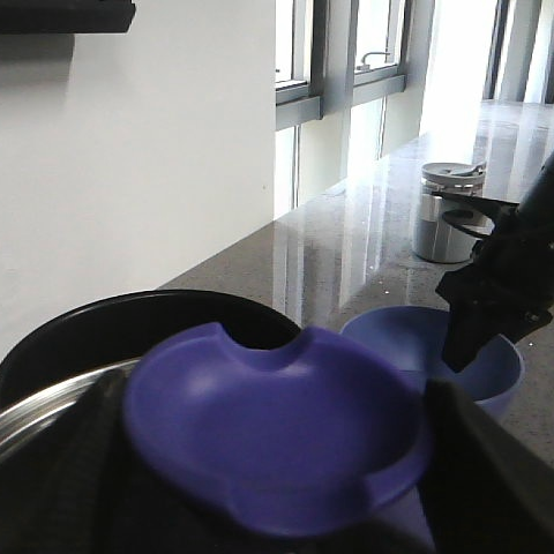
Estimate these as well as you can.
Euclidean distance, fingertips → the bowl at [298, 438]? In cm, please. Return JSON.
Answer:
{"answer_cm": 1.5}
